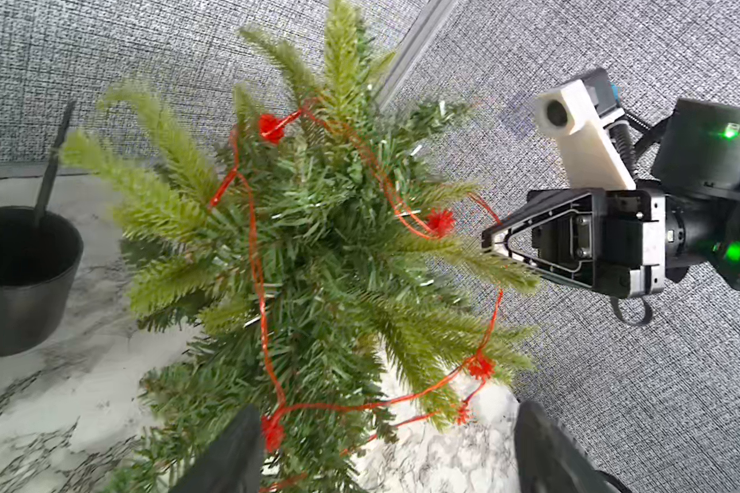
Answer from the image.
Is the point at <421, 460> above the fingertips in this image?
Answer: No.
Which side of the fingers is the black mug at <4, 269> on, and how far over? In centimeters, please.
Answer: Left: 33.4 cm.
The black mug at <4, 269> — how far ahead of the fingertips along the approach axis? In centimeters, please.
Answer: About 21.7 cm.
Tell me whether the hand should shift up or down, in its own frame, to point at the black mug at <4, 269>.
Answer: Down.
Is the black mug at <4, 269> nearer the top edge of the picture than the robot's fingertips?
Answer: Yes.
